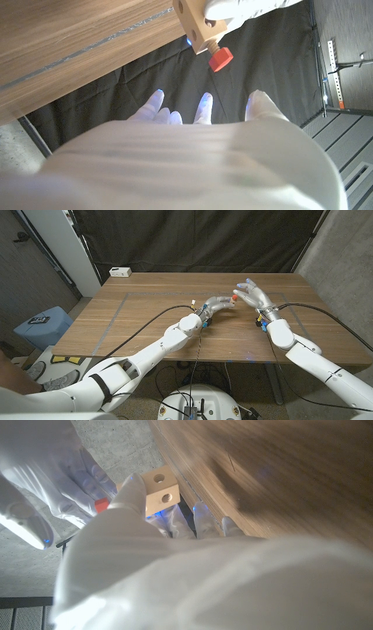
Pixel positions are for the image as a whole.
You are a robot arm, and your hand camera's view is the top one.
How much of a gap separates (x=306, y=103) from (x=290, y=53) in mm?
360

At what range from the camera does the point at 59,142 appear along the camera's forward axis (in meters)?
0.52

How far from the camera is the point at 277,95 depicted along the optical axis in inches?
32.19

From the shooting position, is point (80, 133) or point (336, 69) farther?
point (336, 69)

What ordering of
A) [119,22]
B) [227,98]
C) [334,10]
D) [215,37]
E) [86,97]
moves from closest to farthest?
1. [215,37]
2. [119,22]
3. [86,97]
4. [227,98]
5. [334,10]

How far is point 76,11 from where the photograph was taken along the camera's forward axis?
0.19 metres

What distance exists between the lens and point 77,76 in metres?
0.41

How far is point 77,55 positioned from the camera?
0.30 metres

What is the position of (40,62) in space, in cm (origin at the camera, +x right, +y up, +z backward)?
(-29.2, 8.6, -25.5)

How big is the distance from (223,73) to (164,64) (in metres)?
0.32

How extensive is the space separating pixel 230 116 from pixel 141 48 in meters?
0.55

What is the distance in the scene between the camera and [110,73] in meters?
0.54

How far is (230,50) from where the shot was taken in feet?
2.26

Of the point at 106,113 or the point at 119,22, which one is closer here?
the point at 119,22

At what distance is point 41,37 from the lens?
204 millimetres

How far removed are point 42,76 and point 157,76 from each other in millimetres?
356

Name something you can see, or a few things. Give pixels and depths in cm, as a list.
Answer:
- block (195, 20): 12.0 cm

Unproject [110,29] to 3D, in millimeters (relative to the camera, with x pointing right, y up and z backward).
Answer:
(-168, 158, -278)
